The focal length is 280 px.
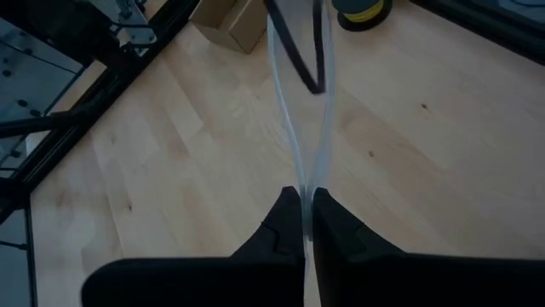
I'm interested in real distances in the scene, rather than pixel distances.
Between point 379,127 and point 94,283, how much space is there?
297 millimetres

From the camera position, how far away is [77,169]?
1.745ft

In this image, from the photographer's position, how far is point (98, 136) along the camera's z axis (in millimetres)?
534

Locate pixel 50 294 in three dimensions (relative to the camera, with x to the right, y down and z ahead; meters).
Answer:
(-0.369, 0.232, 0.452)

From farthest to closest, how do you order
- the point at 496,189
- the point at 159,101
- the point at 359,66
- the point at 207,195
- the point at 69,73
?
the point at 69,73
the point at 159,101
the point at 207,195
the point at 359,66
the point at 496,189

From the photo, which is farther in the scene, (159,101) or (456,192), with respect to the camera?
(159,101)

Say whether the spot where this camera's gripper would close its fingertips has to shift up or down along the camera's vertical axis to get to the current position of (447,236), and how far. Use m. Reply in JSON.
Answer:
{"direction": "down", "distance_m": 0.053}

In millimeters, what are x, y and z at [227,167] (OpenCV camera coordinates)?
(-61, 18, 370)

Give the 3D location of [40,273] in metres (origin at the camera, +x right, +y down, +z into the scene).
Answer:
(-0.411, 0.209, 0.481)

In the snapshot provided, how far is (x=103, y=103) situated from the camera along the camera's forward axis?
541mm

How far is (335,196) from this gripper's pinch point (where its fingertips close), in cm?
19.4

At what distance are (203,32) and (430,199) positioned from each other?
1.315 ft

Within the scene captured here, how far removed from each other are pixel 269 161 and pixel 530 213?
24.8 centimetres

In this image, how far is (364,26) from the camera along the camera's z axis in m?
0.339

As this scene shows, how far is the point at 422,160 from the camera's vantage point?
0.266m

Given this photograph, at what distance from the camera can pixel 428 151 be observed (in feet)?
0.873

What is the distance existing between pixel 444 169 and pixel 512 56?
126mm

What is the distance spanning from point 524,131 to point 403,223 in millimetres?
130

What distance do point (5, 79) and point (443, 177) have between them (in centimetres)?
353.3

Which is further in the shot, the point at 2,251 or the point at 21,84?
the point at 21,84

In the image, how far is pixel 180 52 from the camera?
50.0 centimetres

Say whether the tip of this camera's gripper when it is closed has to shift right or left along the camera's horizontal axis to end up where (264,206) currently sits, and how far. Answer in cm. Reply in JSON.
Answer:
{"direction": "left", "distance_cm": 2.2}

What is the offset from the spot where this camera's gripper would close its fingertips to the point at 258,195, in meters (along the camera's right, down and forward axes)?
(-0.029, 0.032, 0.226)

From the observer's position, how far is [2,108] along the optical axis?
2.409 metres

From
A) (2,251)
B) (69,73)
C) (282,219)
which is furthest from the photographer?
(69,73)

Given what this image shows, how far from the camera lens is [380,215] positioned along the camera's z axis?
0.878 ft

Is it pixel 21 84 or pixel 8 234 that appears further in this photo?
pixel 21 84
